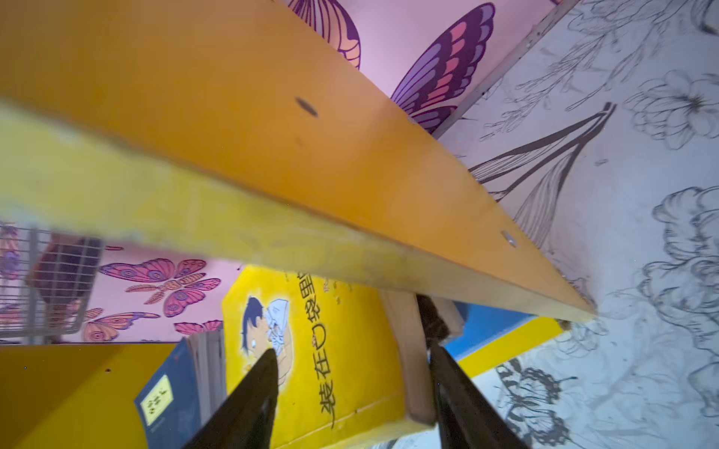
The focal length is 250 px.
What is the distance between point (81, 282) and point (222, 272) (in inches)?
12.14

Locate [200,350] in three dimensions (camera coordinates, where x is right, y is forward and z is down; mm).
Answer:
(-175, 290, 142)

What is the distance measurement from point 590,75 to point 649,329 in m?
0.22

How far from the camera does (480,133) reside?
325 mm

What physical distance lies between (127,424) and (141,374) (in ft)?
0.19

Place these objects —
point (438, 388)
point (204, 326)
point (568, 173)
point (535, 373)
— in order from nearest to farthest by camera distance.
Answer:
point (438, 388), point (535, 373), point (568, 173), point (204, 326)

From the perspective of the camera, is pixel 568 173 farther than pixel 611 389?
Yes

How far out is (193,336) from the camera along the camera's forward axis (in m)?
0.30

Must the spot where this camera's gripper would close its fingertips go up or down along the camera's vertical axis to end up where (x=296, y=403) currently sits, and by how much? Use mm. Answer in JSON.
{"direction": "down", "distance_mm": 31}

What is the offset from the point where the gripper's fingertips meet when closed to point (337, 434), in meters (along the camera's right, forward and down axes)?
(-0.005, 0.004, 0.028)

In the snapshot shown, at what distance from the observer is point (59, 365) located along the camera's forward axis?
342 mm

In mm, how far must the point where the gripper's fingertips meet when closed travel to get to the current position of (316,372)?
29

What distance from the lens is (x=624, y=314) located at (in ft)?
0.64

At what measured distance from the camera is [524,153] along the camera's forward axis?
0.914 ft

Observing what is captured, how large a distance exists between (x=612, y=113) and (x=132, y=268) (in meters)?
0.73

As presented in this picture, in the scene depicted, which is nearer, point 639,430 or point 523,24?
point 639,430

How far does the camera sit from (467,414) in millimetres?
66

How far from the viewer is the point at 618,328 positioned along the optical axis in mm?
195

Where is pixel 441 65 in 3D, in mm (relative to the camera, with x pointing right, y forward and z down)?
(119, 337, -191)

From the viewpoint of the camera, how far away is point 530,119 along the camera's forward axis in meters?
0.28

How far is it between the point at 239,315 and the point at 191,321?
599 millimetres

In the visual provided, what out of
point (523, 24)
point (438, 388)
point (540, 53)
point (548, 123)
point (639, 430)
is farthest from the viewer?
point (523, 24)

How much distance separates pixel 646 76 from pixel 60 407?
0.72m

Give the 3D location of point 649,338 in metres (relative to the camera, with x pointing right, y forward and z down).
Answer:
(0.215, 0.183, 0.081)

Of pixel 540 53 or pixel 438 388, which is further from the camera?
pixel 540 53

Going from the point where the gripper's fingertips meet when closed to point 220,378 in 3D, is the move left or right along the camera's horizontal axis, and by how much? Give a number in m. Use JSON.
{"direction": "left", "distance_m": 0.148}

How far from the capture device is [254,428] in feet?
0.24
